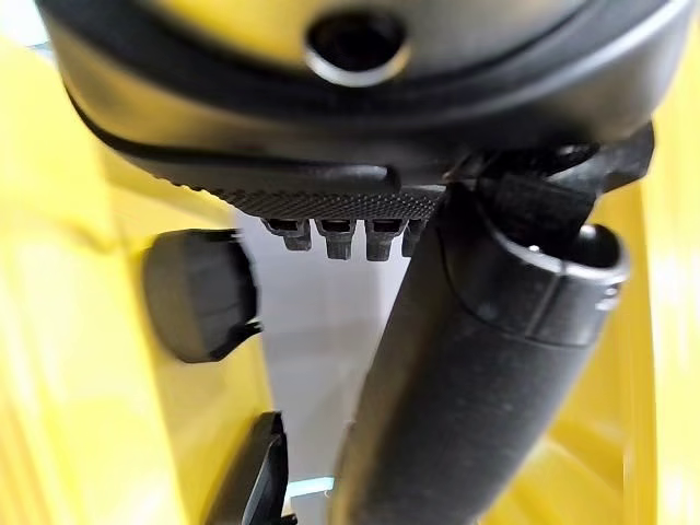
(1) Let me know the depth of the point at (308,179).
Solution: approx. 2.4 inches
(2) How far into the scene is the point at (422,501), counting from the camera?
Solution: approx. 2.9 inches
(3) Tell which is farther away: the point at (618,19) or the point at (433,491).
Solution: the point at (433,491)
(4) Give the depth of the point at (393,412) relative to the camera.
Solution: approx. 2.8 inches
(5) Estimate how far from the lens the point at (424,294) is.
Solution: approx. 2.5 inches
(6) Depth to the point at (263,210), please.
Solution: approx. 3.2 inches
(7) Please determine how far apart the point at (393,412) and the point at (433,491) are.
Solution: approx. 0.8 inches
